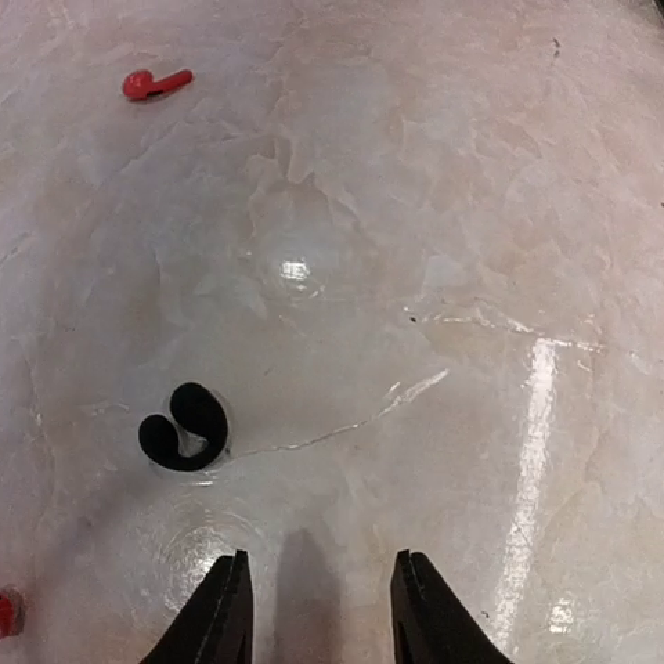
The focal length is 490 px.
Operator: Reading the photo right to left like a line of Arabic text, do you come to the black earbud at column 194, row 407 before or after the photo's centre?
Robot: After.
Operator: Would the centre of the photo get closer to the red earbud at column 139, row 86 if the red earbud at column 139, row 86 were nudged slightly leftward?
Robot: No.
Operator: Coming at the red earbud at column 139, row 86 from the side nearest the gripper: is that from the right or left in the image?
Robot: Right.
